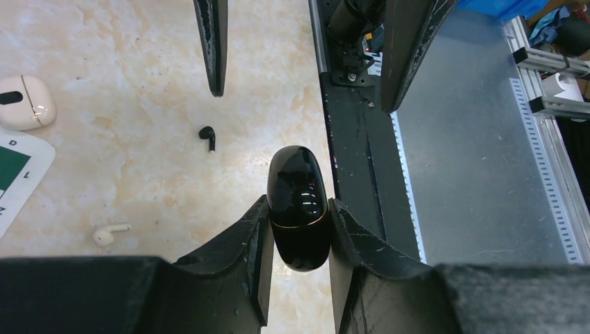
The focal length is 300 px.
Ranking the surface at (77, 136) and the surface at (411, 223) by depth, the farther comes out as the surface at (411, 223).
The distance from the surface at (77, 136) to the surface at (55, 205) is seven centimetres.
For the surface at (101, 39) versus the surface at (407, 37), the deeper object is the surface at (101, 39).
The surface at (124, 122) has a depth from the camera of thirty-three centimetres.
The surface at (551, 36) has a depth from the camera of two hundred forty centimetres.
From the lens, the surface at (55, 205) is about twenty-nine centimetres away.
